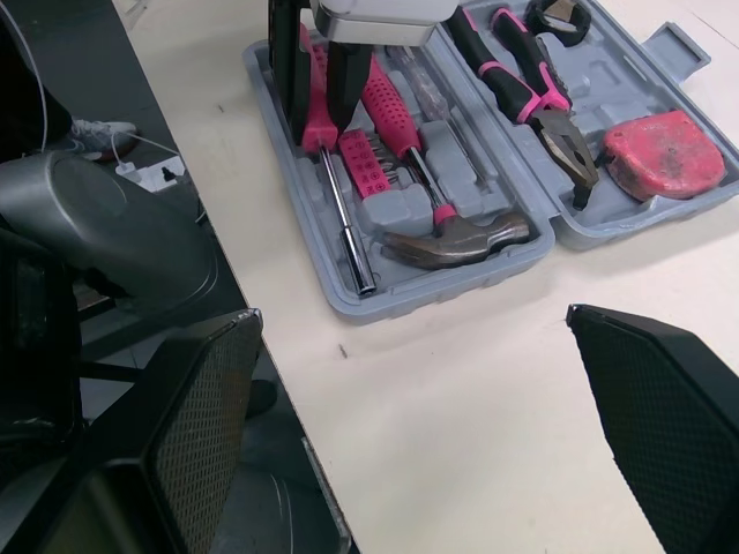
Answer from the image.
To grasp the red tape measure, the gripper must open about 62 mm.
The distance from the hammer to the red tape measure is 133 mm.
